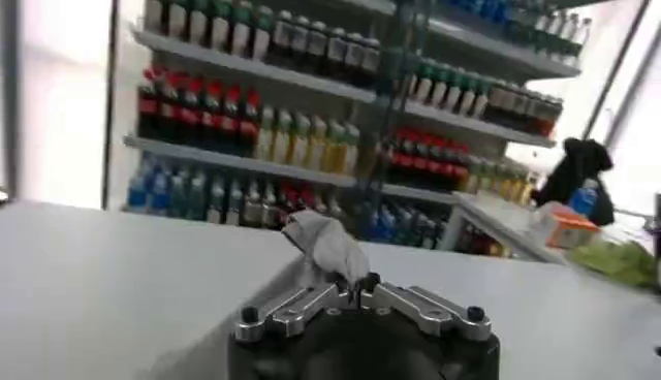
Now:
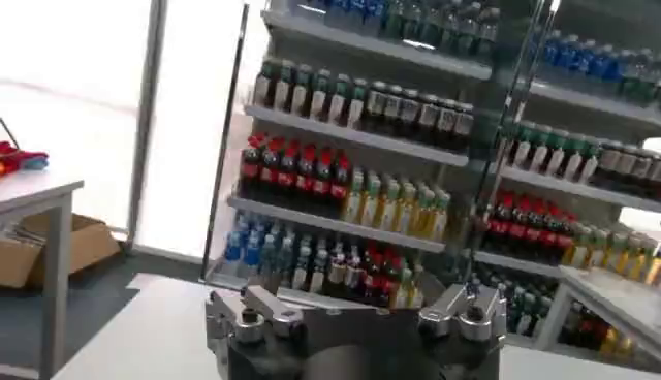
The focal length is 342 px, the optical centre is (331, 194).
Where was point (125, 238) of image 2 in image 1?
[6, 196]
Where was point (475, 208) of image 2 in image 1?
[381, 143]
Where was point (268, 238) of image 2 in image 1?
[176, 180]
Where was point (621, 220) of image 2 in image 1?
[507, 152]
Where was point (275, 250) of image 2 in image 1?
[185, 193]
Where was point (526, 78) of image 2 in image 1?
[424, 16]
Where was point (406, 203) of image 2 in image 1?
[317, 140]
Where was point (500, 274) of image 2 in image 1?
[406, 204]
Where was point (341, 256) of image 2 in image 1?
[255, 195]
